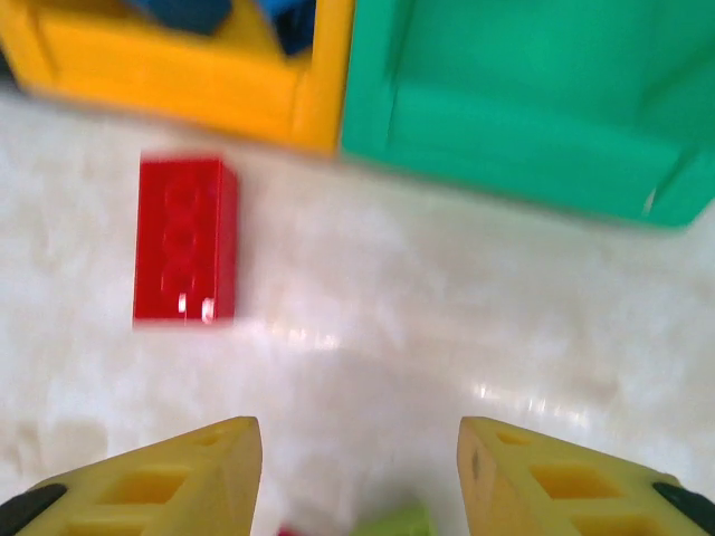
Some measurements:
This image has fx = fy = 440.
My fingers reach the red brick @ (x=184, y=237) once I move 6.4 cm left, 1.4 cm up and 8.3 cm forward.
